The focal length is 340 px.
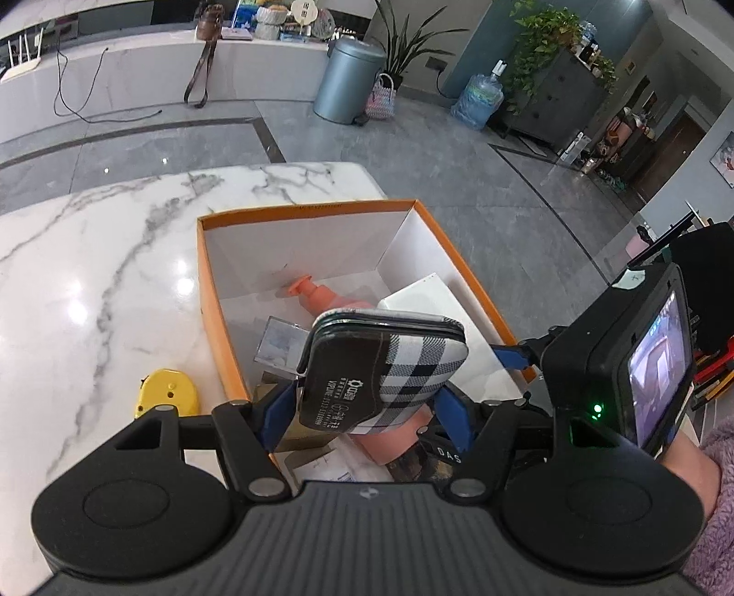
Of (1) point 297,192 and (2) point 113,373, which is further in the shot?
(1) point 297,192

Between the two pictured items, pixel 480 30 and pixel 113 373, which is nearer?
pixel 113 373

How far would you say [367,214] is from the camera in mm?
315

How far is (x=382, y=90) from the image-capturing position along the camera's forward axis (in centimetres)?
152.7

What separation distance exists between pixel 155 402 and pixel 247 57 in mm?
1555

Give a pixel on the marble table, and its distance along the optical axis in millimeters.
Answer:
[92, 275], 274 millimeters

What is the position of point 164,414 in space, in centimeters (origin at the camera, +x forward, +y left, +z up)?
(8.2, 5.8, -3.1)

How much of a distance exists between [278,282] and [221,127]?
1.209 meters

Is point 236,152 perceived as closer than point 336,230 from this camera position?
No

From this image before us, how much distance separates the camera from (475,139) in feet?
6.835

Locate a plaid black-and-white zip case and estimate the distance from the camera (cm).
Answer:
[386,372], 11.9 cm

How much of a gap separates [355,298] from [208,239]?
183mm

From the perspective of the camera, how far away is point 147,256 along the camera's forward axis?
12.39 inches

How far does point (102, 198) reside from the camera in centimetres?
32.7

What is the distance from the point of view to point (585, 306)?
1.416 meters

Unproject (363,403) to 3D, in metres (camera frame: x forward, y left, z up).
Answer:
(0.130, 0.002, -0.038)

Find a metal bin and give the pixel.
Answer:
(349, 80)

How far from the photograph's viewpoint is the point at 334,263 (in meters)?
0.362

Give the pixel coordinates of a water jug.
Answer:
(477, 99)

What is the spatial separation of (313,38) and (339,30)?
6.92 inches

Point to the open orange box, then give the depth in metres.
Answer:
(303, 212), 0.273 metres

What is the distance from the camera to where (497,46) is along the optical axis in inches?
72.10
